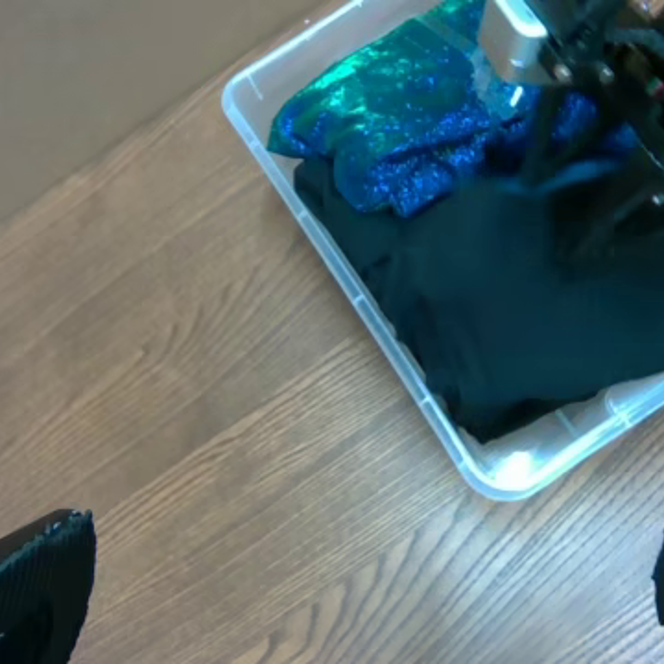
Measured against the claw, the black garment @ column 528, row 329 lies right.
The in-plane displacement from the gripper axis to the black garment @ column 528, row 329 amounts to 9 cm to the right and 8 cm down.
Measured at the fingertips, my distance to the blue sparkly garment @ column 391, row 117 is 35 cm.
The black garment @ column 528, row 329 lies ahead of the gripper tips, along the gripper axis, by 24 cm.
